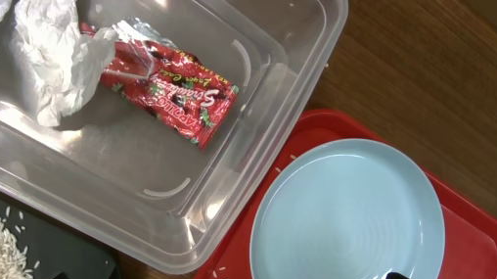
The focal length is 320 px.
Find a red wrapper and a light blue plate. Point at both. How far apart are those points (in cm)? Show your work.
Red wrapper: pixel (158, 76), depth ≈ 23.4 cm
Light blue plate: pixel (349, 224), depth ≈ 29.3 cm
Gap across the image ≈ 20.2 cm
Depth gap = 29.3 − 23.4 = 5.9 cm
Total distance = √(gap across the image² + depth gap²) = √(20.2² + 5.9²) = 21.0 cm
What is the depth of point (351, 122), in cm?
27.6
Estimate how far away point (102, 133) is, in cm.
24.9
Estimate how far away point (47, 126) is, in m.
0.243
